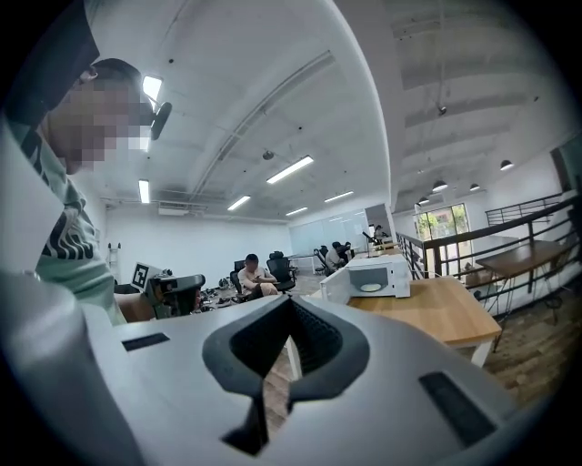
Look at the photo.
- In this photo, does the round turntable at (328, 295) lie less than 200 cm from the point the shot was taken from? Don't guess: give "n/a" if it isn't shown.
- n/a
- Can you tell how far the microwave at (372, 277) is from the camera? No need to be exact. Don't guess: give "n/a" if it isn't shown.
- Its depth is about 106 cm.
